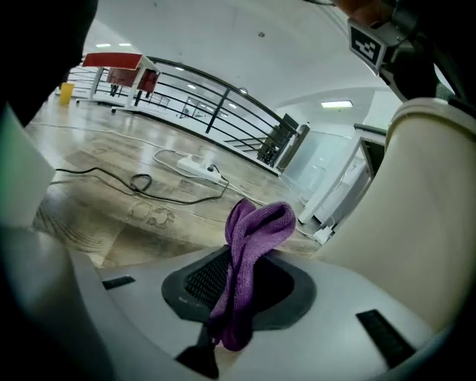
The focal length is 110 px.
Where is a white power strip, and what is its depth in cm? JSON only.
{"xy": [187, 164], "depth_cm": 50.1}
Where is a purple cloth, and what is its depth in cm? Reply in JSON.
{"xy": [253, 231], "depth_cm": 9.8}
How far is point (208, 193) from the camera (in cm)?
44.4
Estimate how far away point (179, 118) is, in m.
1.632
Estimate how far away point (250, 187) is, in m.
0.769
